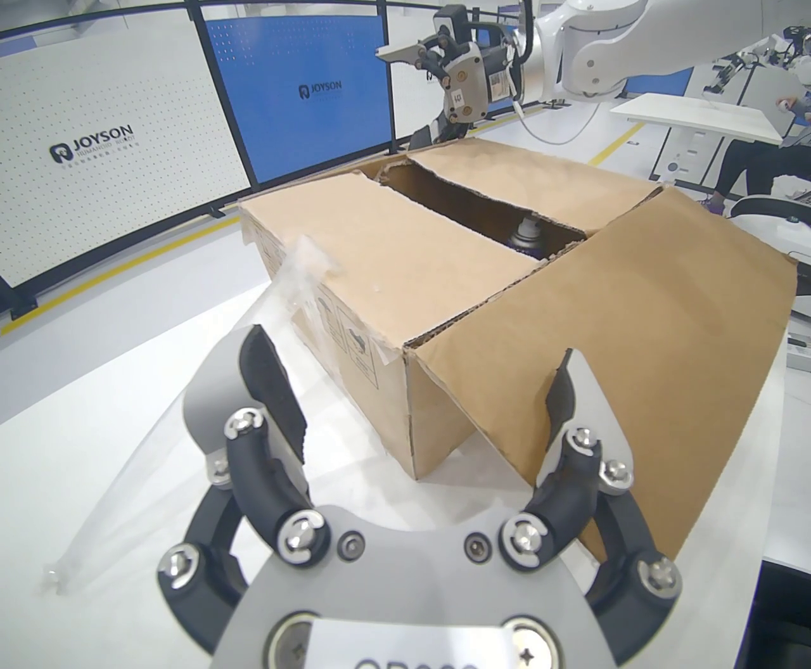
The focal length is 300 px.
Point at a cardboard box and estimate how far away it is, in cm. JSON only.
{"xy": [452, 331], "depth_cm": 13.7}
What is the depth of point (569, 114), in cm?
441.3
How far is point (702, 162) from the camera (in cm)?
211.2
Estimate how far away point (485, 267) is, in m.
0.176
